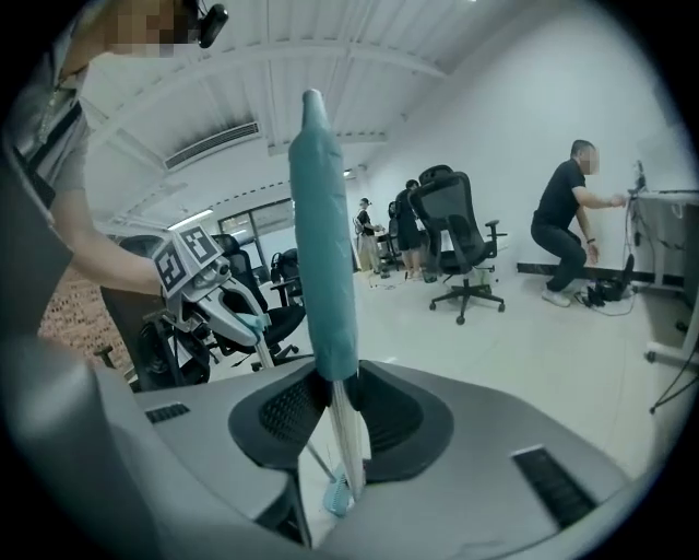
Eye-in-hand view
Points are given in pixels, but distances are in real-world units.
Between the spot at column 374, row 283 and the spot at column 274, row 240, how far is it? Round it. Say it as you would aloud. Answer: Two hundred ninety-five centimetres
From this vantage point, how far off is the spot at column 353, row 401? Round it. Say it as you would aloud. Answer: Nine centimetres
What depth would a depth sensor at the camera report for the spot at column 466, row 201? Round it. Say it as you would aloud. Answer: Ninety-one centimetres
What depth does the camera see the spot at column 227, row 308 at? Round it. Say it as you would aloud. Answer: Twenty-one centimetres
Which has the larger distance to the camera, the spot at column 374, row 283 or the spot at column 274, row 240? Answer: The spot at column 274, row 240
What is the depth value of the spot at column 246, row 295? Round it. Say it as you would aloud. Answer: Twenty-six centimetres
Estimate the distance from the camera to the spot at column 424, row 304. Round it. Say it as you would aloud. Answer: One hundred sixty-three centimetres
